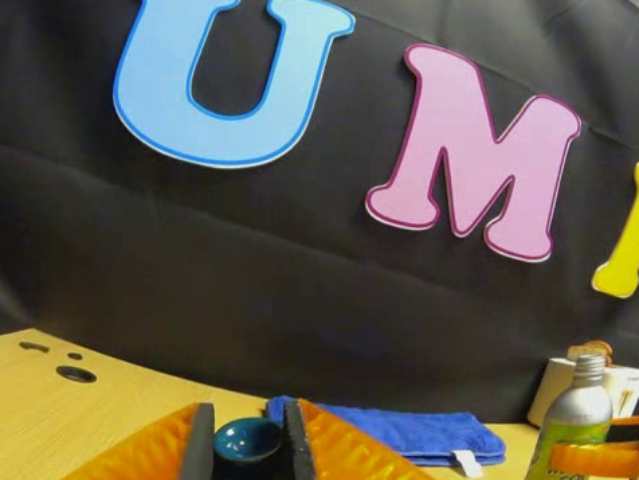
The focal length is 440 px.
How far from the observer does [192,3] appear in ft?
1.807

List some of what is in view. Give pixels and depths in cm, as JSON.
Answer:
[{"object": "dark teal lid", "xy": [249, 441], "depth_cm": 12.6}]

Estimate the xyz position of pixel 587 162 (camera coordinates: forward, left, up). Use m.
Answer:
(0.720, -0.533, 0.158)

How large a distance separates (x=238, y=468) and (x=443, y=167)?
2.070ft

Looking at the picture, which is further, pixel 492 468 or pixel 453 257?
pixel 453 257

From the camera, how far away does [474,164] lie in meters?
0.674

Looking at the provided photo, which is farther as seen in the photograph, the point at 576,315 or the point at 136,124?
the point at 576,315

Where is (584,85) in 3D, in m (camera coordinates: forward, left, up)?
(0.727, -0.570, 0.344)

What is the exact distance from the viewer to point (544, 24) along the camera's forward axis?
721 mm

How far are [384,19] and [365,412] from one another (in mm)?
733

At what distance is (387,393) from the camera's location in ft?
2.234

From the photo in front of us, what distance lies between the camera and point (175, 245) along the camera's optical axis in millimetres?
602

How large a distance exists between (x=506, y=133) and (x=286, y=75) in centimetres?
39.5

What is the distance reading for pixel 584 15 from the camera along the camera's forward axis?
2.437 feet

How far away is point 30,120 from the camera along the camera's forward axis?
1.669 feet

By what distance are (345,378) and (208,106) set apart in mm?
514

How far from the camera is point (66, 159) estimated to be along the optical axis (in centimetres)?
54.0
